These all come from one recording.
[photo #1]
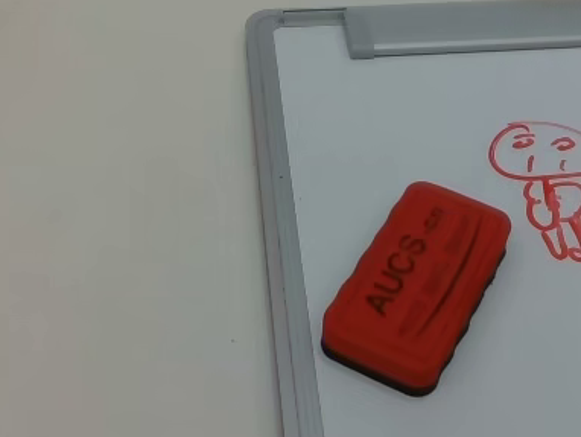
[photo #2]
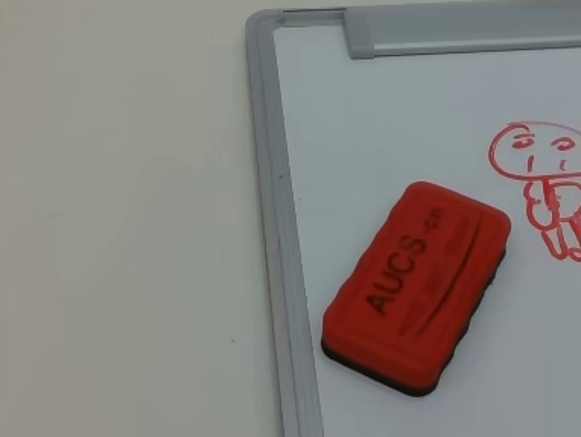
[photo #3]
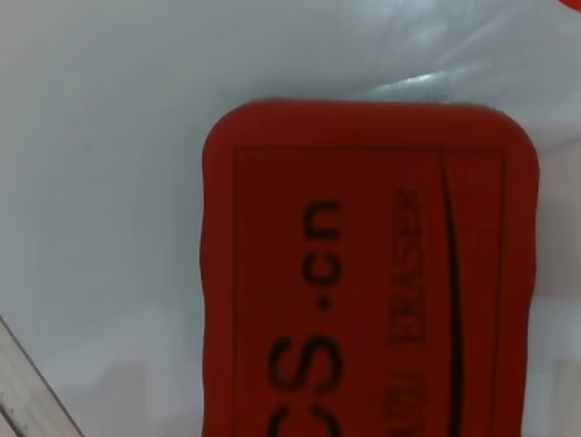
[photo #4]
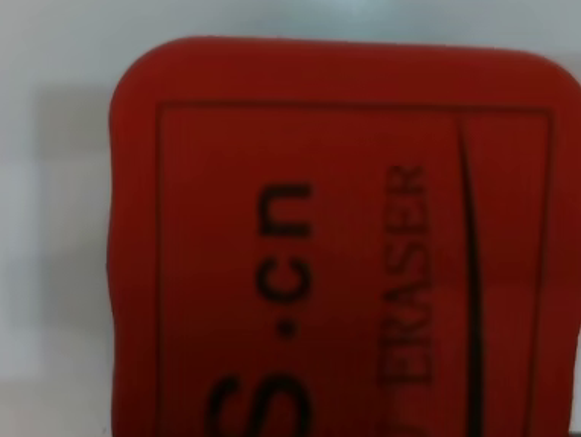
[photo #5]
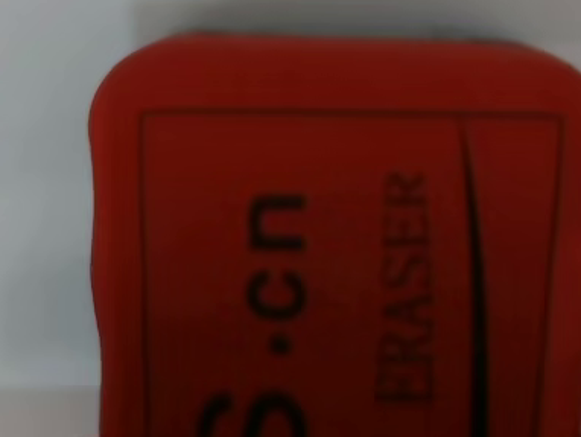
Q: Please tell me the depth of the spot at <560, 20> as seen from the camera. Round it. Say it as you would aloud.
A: eleven centimetres
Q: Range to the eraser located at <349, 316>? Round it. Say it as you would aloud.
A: eleven centimetres
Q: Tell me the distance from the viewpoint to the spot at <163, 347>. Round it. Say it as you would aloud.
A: eleven centimetres
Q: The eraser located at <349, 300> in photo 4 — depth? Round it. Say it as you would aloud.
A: eleven centimetres
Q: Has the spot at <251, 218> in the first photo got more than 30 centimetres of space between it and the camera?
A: yes
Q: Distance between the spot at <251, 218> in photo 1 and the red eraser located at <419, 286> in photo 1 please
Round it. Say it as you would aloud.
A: ten centimetres
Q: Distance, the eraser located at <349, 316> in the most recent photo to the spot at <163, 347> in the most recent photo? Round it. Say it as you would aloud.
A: two centimetres
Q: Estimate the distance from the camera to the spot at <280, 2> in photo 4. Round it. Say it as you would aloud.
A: fifteen centimetres
